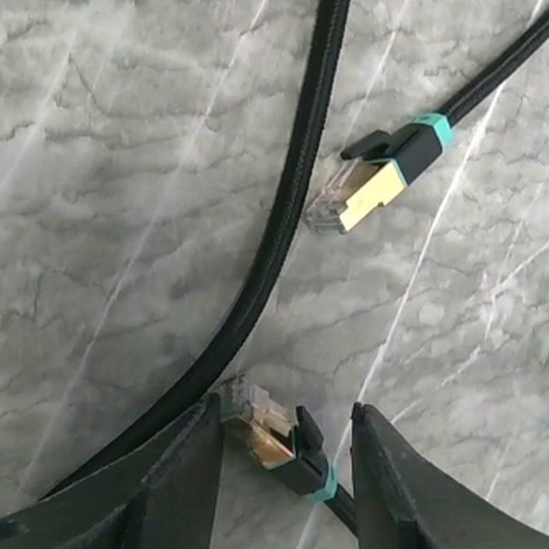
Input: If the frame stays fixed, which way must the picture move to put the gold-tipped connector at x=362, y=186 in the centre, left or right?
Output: left
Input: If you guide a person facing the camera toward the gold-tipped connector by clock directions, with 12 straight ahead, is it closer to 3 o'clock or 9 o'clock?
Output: 9 o'clock
